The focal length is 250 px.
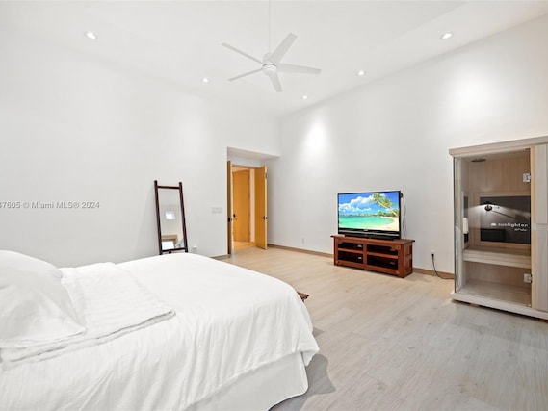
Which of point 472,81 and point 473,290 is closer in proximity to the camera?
point 473,290

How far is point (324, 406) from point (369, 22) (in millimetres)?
3940

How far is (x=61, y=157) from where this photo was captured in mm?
3661

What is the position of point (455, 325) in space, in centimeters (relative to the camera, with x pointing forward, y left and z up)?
(233, -173, -114)

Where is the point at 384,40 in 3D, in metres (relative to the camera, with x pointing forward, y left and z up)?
(3.44, -1.54, 2.28)

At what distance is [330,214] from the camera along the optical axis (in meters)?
5.44

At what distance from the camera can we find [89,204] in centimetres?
386

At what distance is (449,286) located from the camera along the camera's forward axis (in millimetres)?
3409

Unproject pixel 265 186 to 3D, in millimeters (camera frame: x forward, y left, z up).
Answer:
(6628, 210, 504)

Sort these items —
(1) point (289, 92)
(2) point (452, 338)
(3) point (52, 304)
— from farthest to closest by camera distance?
(1) point (289, 92) → (2) point (452, 338) → (3) point (52, 304)

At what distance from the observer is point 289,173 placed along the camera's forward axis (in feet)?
20.9

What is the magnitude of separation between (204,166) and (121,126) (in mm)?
1510

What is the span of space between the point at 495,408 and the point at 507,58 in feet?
13.4

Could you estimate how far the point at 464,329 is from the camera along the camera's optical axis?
226 centimetres

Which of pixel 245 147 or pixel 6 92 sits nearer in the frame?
pixel 6 92

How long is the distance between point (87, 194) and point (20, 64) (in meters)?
1.81

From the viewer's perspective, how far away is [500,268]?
3014 millimetres

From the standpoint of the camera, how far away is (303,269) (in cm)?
441

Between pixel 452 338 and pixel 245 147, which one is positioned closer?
pixel 452 338

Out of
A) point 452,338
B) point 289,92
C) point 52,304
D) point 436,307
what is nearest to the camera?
point 52,304

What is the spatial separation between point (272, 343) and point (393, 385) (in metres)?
0.90

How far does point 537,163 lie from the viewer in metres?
2.36

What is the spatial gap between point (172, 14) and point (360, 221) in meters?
4.01
